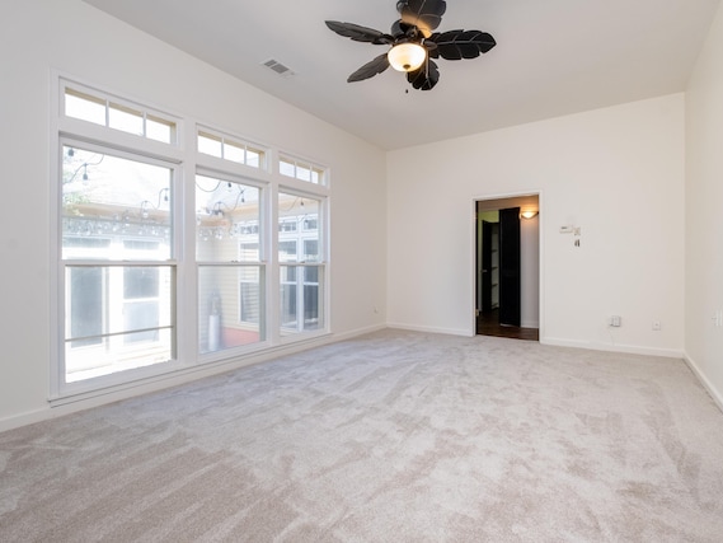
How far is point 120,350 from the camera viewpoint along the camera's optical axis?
3049 mm

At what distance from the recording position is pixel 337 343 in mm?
4895

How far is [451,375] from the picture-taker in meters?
3.40

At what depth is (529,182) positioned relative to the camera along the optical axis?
4849 millimetres

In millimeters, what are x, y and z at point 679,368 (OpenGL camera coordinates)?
(3390, -1029, -3489)

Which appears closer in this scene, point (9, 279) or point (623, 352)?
point (9, 279)

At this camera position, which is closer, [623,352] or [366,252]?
[623,352]

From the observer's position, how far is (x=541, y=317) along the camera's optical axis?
475cm

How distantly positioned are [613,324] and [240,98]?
17.4 feet

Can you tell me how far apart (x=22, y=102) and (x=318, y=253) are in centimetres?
320

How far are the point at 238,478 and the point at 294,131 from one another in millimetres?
3917

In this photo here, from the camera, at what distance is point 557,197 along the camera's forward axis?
4.65m

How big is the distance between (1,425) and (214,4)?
11.1ft

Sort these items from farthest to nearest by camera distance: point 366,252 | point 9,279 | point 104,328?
point 366,252 > point 104,328 > point 9,279

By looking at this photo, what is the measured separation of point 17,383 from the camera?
2.46 metres

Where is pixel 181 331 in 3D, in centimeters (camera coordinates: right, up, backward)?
(-172, -57, -335)

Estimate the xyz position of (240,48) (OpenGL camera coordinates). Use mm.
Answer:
(-1135, 2104, -3282)

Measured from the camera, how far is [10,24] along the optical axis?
7.96ft

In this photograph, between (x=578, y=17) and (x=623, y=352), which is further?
(x=623, y=352)

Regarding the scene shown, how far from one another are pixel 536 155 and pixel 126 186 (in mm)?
4978

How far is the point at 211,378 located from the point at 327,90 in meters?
3.41

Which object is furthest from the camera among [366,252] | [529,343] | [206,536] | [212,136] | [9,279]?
[366,252]

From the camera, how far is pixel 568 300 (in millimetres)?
4580
